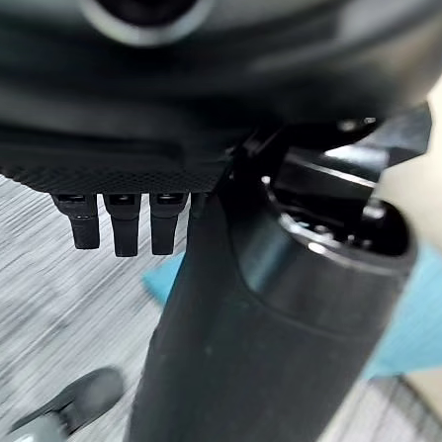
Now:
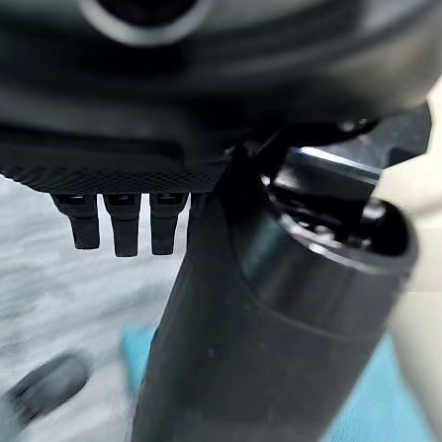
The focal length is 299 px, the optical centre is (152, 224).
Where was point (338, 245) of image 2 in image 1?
on the gripper
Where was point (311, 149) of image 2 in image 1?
moved
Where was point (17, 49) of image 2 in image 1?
on the gripper
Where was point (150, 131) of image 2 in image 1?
on the gripper
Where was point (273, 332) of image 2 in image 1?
on the gripper
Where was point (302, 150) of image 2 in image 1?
moved
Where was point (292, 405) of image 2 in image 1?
on the gripper
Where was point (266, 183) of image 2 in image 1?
on the gripper
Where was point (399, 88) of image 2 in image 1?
on the gripper
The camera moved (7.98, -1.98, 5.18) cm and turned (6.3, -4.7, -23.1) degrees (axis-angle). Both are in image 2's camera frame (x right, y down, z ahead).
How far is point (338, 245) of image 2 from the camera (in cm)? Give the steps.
Same point in image 1: it moves with the camera, so can't triangulate
Estimated depth ≈ 5.6 cm
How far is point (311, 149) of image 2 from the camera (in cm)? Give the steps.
Same point in image 1: it moved, so can't triangulate
Estimated depth ≈ 5.9 cm
